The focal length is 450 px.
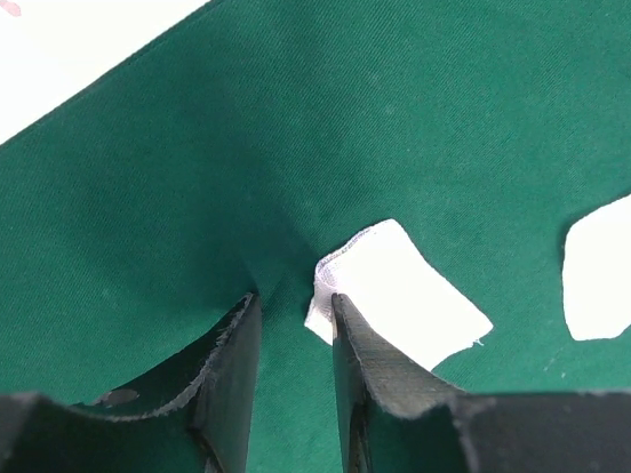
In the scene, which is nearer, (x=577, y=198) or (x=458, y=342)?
(x=577, y=198)

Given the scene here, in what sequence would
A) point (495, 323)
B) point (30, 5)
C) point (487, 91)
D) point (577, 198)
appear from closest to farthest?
1. point (30, 5)
2. point (487, 91)
3. point (577, 198)
4. point (495, 323)

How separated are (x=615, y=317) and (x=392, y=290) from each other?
104mm

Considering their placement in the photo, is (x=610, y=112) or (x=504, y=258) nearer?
(x=610, y=112)

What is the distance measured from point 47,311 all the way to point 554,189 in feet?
0.55

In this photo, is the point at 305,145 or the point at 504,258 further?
the point at 504,258

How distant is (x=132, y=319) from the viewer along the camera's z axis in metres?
0.15

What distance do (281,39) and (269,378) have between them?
4.69 inches

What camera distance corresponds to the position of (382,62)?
0.12 m

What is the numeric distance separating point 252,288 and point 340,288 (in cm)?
3.0

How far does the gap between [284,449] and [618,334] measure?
6.06 inches

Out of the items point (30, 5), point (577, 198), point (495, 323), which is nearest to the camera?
point (30, 5)

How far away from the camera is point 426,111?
0.415 ft

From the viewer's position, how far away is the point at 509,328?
0.582ft

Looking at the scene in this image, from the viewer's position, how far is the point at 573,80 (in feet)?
0.42

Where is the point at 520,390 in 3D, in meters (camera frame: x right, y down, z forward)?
(0.092, 0.069, 0.199)

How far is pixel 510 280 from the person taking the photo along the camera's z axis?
165mm

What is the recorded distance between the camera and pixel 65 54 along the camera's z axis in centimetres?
10.5

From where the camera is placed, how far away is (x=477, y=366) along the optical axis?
0.611 ft

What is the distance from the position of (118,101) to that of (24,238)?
0.163 ft

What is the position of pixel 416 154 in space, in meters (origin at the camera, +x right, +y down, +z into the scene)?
(0.030, -0.025, 0.133)

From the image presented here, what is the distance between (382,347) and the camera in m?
0.10

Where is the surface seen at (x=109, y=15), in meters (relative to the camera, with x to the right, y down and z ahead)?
(-0.048, -0.052, 0.103)
